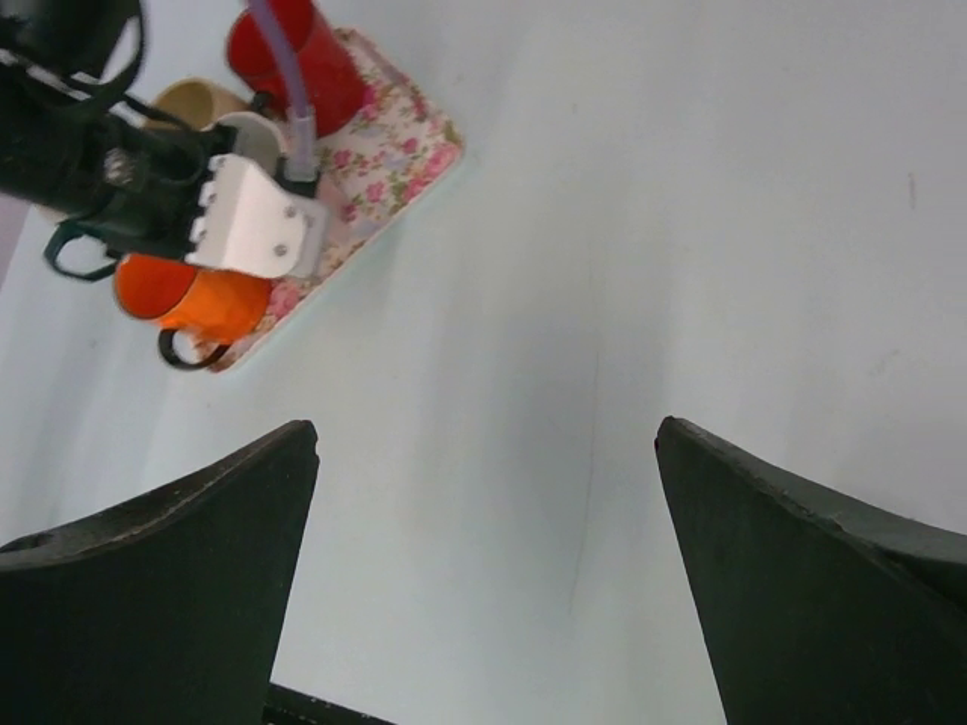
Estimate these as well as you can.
In image terms, to be aligned with the gripper, the orange mug must travel to the right.
From the black handle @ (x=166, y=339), the jaws are off to the right as seen in the photo.
